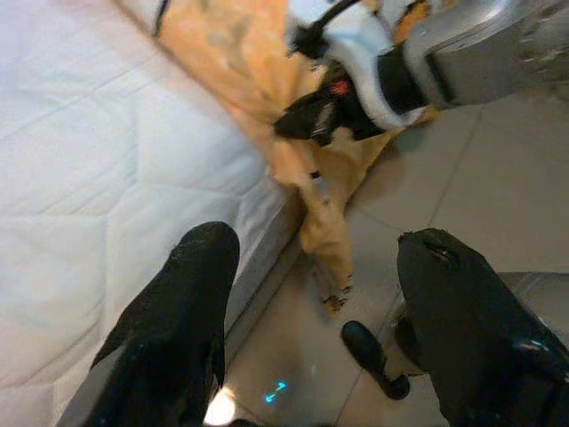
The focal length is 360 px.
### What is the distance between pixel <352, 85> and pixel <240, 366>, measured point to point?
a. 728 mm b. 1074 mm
a

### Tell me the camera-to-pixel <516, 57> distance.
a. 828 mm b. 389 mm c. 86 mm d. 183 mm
d

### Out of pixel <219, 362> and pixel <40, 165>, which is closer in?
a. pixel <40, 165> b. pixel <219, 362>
b

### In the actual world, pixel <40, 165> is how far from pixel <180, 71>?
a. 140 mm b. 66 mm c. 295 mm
a

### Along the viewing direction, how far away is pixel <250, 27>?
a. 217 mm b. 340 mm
b

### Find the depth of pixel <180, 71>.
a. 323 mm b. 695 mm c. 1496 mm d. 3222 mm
a

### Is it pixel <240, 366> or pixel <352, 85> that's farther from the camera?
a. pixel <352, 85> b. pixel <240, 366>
b

